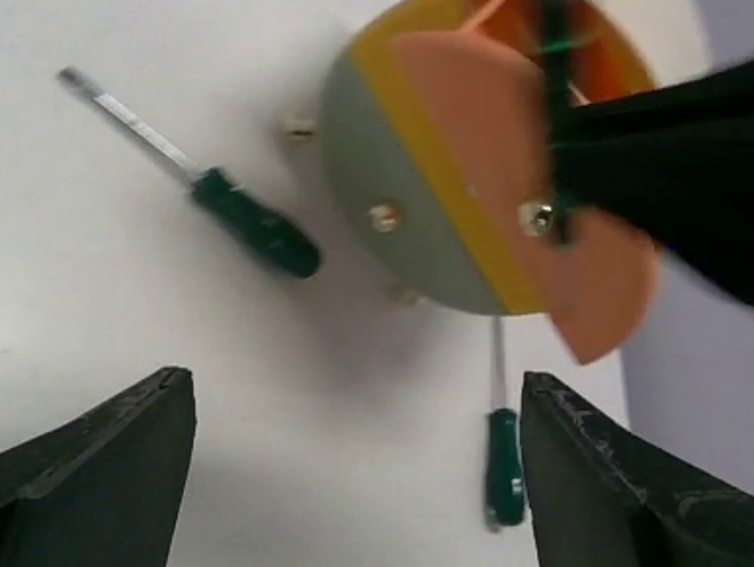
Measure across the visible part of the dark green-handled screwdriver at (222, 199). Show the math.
True size ≈ 19.3 cm
Edges: (59, 76), (315, 269)
Apparent size = sqrt((315 - 59)^2 + (269 - 76)^2) = 321 px
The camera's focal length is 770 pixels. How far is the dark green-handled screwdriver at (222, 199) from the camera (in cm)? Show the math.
Depth = focal length * true size / apparent size = 770 * 19.3 / 321 = 46.3 cm
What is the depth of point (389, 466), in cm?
56.2
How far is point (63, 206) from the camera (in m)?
0.419
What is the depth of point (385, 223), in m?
0.525
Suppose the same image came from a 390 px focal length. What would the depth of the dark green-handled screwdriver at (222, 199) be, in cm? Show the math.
Depth = focal length * true size / apparent size = 390 * 19.3 / 321 = 23.4 cm
